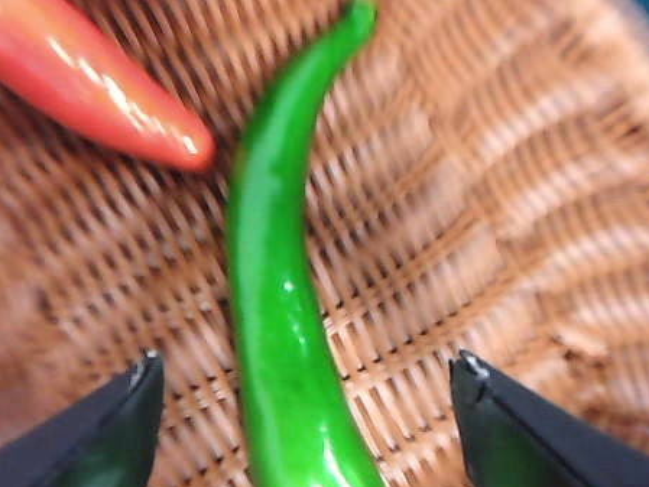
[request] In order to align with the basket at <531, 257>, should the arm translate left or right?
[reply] Hmm, right.
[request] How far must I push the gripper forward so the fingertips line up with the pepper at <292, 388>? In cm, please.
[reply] About 3.5 cm along the axis.
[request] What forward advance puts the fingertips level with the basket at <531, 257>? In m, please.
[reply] About 0.074 m, forward only.
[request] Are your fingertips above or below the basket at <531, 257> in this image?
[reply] In the image, the fingertips are below the basket at <531, 257>.
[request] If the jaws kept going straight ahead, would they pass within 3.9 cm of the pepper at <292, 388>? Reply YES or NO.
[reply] YES
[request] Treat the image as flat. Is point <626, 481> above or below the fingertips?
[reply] In the image, point <626, 481> is below the fingertips.
